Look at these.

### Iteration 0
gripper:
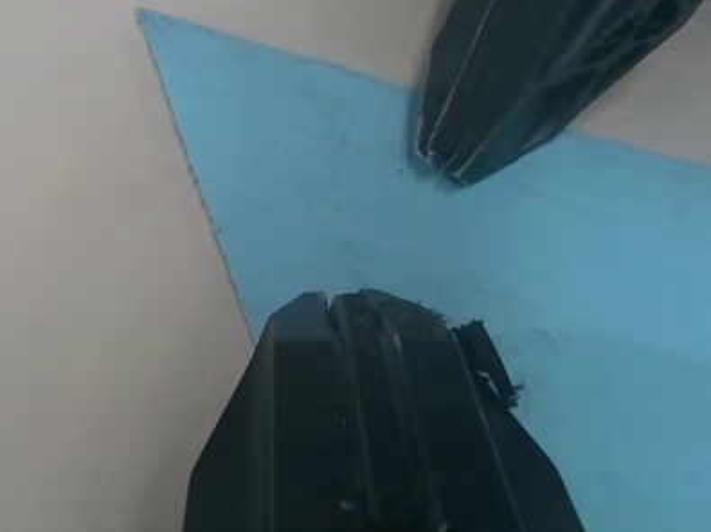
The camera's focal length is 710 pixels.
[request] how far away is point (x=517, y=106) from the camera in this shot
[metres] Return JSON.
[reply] {"result_m": 0.096}
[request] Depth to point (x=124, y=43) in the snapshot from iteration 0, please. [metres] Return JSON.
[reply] {"result_m": 0.116}

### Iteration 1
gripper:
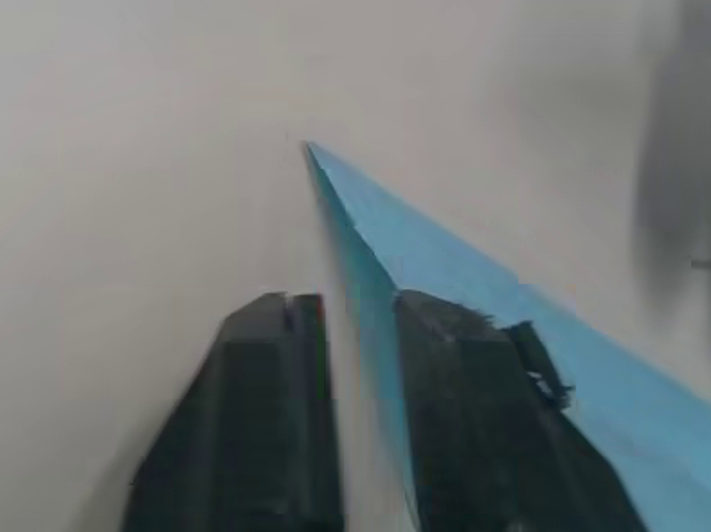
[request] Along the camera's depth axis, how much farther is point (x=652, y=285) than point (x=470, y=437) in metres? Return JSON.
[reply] {"result_m": 0.110}
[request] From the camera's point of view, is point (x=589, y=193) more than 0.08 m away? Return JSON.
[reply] {"result": true}

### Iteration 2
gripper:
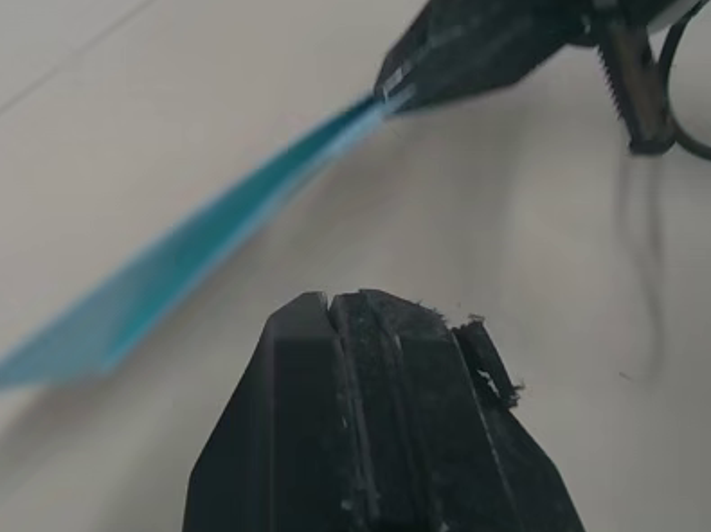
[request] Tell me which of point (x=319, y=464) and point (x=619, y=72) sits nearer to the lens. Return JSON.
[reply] {"result": "point (x=319, y=464)"}
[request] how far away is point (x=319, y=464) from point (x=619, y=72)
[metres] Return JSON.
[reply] {"result_m": 0.170}
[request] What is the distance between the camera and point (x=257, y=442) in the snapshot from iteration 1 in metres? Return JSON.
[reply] {"result_m": 0.064}
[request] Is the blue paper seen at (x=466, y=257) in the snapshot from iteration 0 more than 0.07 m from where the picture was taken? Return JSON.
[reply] {"result": true}
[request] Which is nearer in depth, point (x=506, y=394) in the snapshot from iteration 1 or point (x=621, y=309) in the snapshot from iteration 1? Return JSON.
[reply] {"result": "point (x=506, y=394) in the snapshot from iteration 1"}
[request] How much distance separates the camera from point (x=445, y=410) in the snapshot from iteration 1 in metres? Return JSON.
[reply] {"result_m": 0.072}
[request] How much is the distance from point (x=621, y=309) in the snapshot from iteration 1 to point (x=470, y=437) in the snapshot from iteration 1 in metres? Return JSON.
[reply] {"result_m": 0.114}
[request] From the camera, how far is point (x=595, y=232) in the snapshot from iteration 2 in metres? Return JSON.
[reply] {"result_m": 0.330}
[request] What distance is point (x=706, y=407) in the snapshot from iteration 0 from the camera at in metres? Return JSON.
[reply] {"result_m": 0.091}
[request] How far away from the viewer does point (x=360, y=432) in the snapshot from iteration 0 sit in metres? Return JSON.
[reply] {"result_m": 0.063}
